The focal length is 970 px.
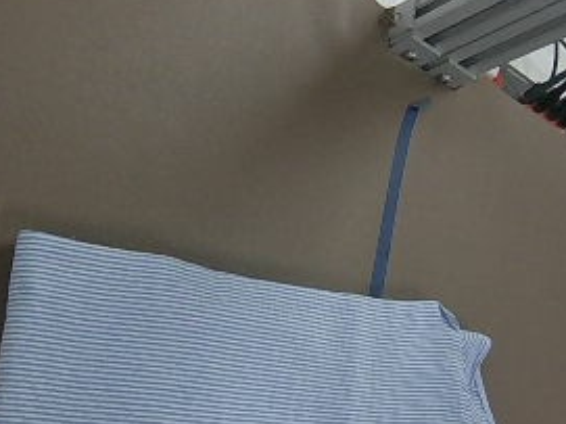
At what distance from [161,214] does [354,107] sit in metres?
0.164

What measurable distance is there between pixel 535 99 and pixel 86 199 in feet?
1.624

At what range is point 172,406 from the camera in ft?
1.589

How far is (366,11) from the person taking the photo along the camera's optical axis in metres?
0.637

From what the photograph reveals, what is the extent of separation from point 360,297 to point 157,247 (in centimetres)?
13.3

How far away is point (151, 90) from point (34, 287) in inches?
5.06

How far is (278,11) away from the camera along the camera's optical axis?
58.9 cm

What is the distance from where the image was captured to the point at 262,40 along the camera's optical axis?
1.888ft

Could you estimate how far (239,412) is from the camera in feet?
1.666

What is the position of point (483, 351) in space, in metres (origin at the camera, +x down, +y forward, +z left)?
(0.088, 0.620, -0.126)

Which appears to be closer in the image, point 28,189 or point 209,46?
point 28,189

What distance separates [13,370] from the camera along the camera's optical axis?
43.9cm

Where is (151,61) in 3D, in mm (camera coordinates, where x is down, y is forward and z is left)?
(-82, 524, 72)

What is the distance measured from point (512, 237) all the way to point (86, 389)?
34.0 centimetres

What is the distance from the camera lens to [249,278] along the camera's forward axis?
53.1 centimetres

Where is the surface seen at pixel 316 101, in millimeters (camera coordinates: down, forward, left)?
(-68, 592, -20)

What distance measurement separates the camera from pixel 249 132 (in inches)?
21.84

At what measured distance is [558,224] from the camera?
71.3 centimetres

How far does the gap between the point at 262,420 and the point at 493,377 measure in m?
0.189
